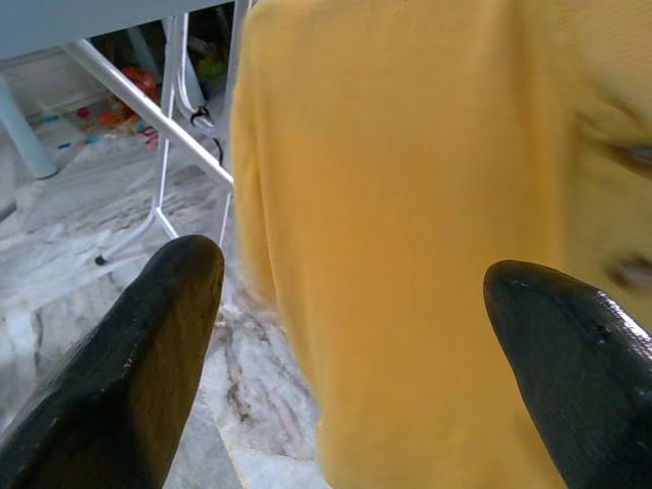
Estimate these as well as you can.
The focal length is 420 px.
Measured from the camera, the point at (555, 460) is 2.9 inches away.
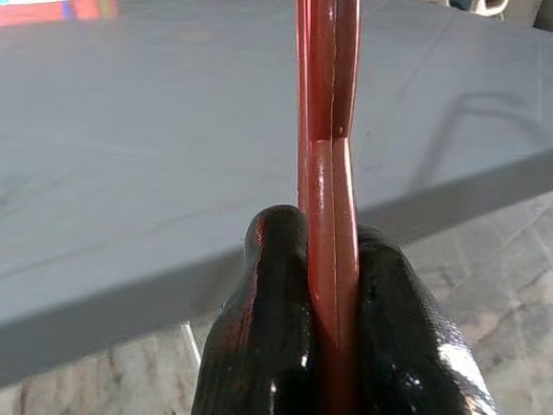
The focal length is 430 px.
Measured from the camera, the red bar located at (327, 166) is 3.1 inches away.
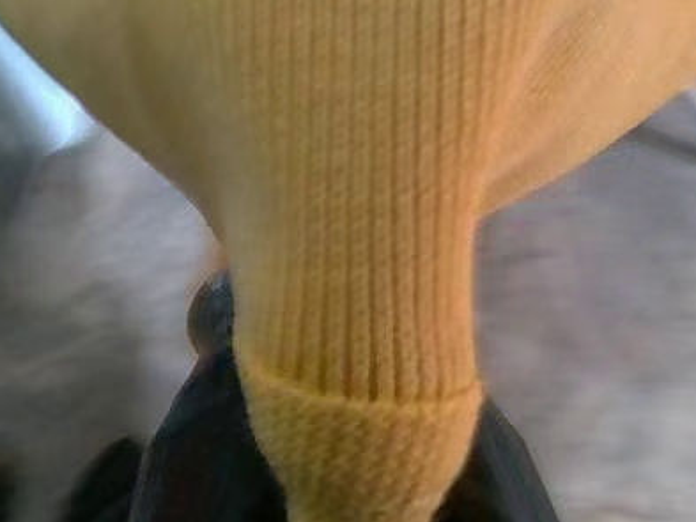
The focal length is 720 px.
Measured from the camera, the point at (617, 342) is 33.1 inches away.
